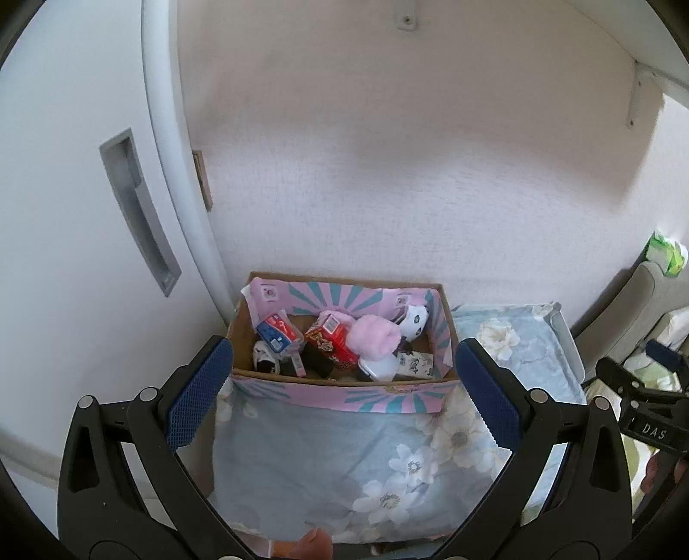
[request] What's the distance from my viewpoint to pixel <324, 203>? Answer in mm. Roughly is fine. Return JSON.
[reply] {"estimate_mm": 371}
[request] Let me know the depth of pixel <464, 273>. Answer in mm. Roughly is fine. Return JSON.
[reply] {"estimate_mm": 443}
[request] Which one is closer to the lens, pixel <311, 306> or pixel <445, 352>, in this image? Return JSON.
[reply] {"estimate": "pixel <445, 352>"}
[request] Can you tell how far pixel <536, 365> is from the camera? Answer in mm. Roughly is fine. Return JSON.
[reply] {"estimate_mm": 460}
